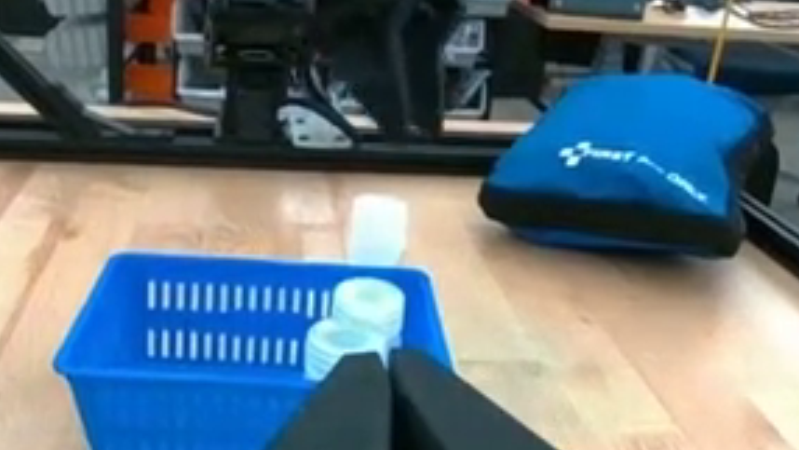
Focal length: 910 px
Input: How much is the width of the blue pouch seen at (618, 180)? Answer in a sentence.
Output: The true width of the blue pouch seen at (618, 180) is 16cm.
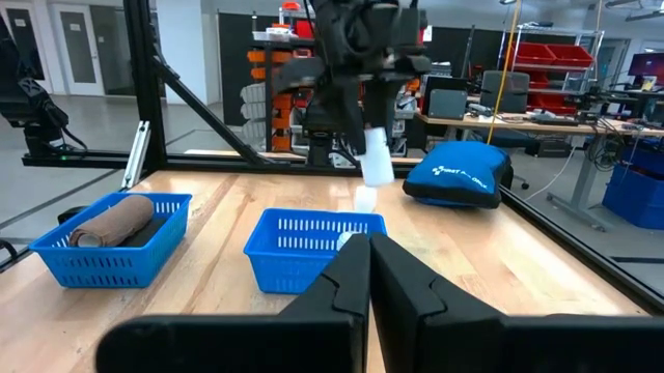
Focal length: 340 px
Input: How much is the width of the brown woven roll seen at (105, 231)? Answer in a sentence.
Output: The true width of the brown woven roll seen at (105, 231) is 4cm.
